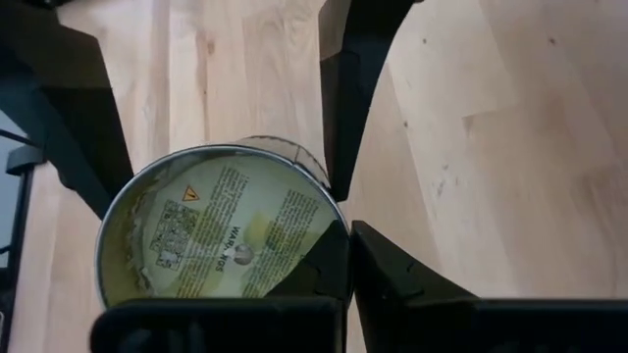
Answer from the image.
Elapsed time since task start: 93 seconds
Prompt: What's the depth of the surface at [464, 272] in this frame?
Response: 23.7 centimetres

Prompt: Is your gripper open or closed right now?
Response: Open, with the fingers apart

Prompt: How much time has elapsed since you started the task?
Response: 93 seconds

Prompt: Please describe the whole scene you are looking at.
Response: A round metal tin rests on a light wooden surface, with a printed label facing up. Black gripper parts reach in around it, and a dark pole-like object is partly visible at the left edge.

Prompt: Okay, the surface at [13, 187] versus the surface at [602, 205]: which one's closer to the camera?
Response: The surface at [602, 205]

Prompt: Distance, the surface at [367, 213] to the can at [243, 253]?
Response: 16.9 centimetres

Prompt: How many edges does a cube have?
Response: A cube has twelve edges.

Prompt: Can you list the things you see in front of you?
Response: Black gripper parts, a round metal tin, a wooden surface

